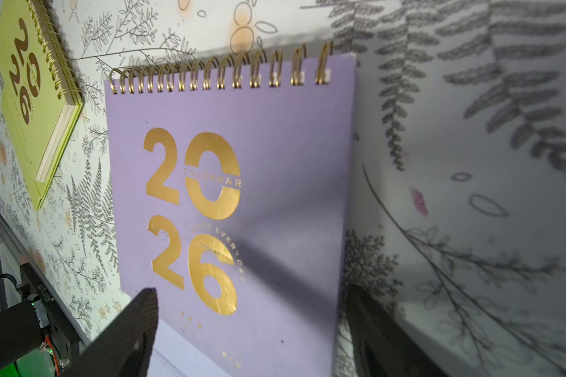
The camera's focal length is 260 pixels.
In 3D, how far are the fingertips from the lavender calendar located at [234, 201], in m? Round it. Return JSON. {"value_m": 0.04}
